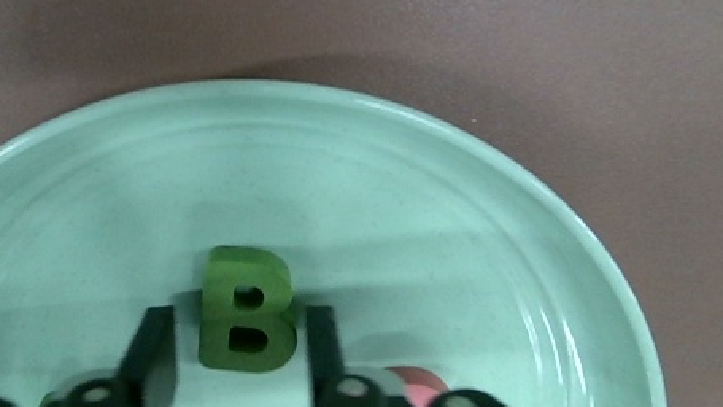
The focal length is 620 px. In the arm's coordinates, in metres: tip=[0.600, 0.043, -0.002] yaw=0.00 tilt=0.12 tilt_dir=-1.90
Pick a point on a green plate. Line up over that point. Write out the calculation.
Green plate: pixel (21, 207)
Spot straight below the gripper: (238, 339)
Error right in the picture: about -0.051 m
Error up in the picture: about 0.041 m
Picture right, in the arm's axes = (cos(yaw), sin(yaw)) = (cos(0.00), sin(0.00)) = (1.000, 0.000)
Picture up, in the arm's axes = (-sin(yaw), cos(yaw)) = (0.000, 1.000)
Move = error right * picture right + error up * picture up = -0.051 * (1.000, 0.000) + 0.041 * (0.000, 1.000) = (-0.051, 0.041) m
Target = tip + move = (0.600, 0.043) + (-0.051, 0.041) = (0.549, 0.084) m
Length of the move = sqrt((-0.051)^2 + 0.041^2) = 0.065 m
Already lined up (within 0.02 m)? 0.065 >= 0.02, so no
